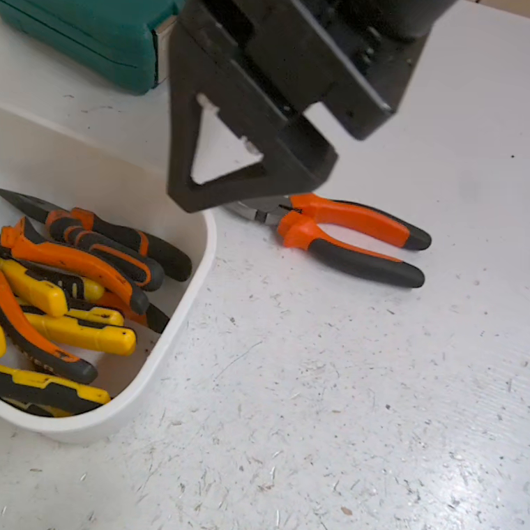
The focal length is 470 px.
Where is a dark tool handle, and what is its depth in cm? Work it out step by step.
Location: (300, 231)
Endpoints: (280, 223), (416, 287)
Apparent size = sqrt((416 - 280)^2 + (287 - 223)^2) = 150 px
Physical size: about 10.3 cm
Distance from the camera = focal length * physical size / apparent size = 470 * 10.3 / 150 = 32.3 cm
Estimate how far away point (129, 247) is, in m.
0.312
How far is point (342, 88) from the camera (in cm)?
14.6
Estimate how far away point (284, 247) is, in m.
0.347
